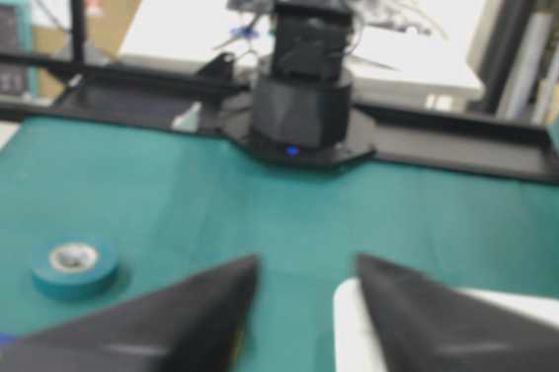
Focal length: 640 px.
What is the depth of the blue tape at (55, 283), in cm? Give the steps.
Physical size ~ 6.6 cm
Edges: (32, 267), (117, 267)
Apparent size = 117 - 32 = 85 px
Distance = focal length * physical size / apparent size = 640 * 6.6 / 85 = 49.7 cm
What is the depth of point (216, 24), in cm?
139.7
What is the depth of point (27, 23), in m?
2.602
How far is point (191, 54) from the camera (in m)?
1.217
